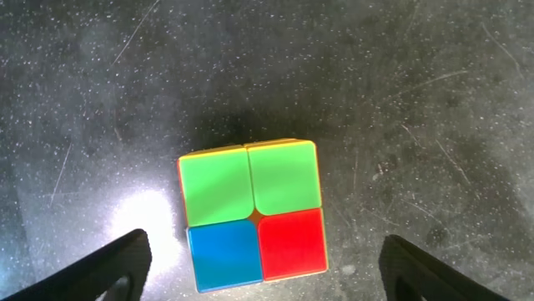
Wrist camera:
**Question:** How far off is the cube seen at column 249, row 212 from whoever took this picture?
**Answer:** 3.9 inches

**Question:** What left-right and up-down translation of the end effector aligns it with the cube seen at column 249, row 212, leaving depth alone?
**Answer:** left: 0.2 inches, up: 0.3 inches

